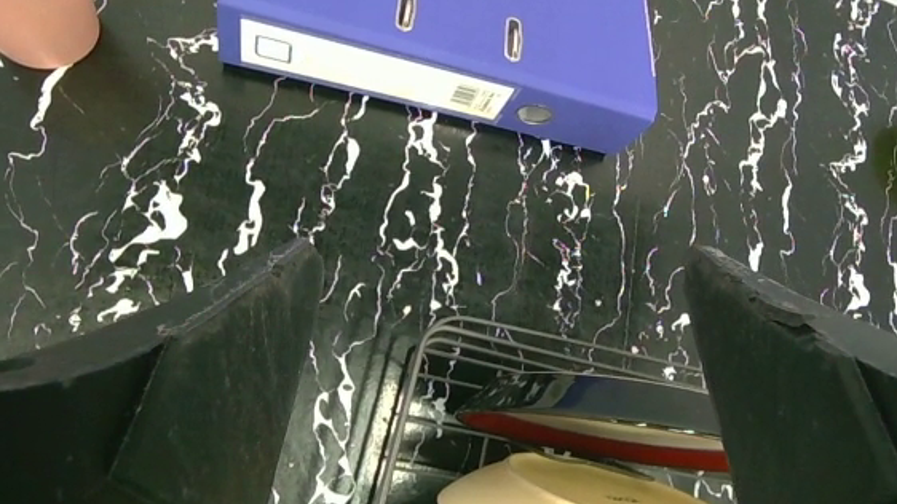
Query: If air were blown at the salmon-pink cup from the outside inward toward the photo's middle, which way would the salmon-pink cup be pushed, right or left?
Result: right
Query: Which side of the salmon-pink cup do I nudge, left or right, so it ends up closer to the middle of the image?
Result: left
